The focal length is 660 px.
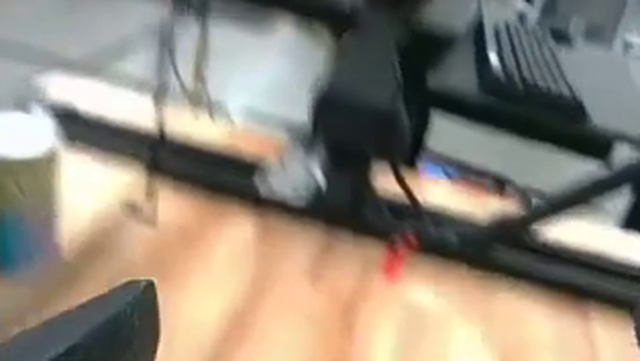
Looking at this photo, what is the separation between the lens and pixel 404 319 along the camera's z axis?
22.04 inches

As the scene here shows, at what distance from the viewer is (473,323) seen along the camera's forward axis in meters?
0.572

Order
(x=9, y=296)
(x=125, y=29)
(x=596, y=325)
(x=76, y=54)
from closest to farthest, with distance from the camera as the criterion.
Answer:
(x=9, y=296)
(x=596, y=325)
(x=76, y=54)
(x=125, y=29)

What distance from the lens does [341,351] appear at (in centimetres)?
50.9

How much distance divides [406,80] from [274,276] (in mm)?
506

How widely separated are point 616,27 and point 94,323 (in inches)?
147.83

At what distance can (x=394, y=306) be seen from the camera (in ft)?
1.874

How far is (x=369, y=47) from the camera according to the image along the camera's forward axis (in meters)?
0.614

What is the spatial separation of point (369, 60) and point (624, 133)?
490 mm

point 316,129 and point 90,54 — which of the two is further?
point 90,54

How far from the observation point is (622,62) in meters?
1.333

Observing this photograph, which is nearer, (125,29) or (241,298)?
(241,298)

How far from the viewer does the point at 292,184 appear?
68.2cm

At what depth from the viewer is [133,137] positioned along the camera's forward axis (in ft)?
2.380

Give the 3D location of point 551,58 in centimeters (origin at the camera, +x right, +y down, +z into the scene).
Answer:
(39.2, -20.7, 110.8)

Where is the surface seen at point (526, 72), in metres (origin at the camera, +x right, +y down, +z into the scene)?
(0.310, -0.161, 0.980)

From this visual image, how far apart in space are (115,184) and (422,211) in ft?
1.013

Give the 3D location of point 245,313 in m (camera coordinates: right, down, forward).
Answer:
(-0.059, 0.106, 0.528)

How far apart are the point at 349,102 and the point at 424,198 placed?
19.4 centimetres

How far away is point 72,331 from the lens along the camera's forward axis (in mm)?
84

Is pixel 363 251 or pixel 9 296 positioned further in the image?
pixel 363 251

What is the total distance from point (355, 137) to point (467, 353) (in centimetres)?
21.6

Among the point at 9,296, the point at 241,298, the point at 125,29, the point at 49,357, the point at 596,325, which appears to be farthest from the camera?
the point at 125,29
